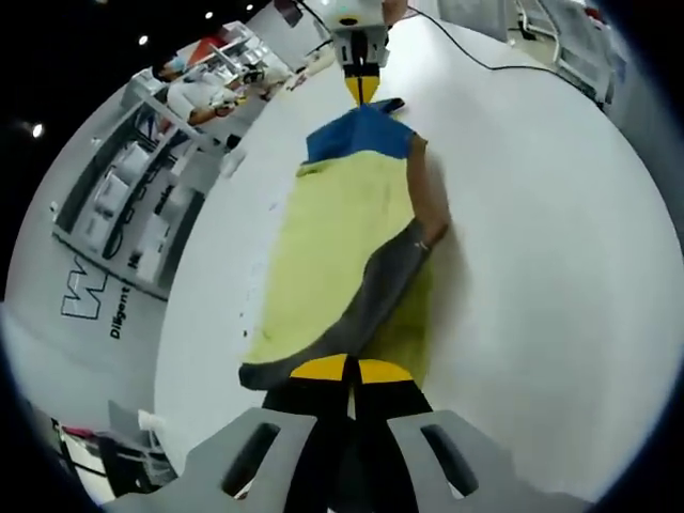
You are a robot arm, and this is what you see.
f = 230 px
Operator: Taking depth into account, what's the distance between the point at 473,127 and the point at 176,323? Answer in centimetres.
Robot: 77.7 centimeters
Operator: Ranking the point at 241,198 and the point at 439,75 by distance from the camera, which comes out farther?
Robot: the point at 241,198
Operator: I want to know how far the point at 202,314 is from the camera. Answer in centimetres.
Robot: 39.9 centimeters
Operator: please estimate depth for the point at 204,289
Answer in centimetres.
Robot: 44.0 centimeters
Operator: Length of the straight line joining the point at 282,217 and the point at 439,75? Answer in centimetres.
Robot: 42.2 centimeters
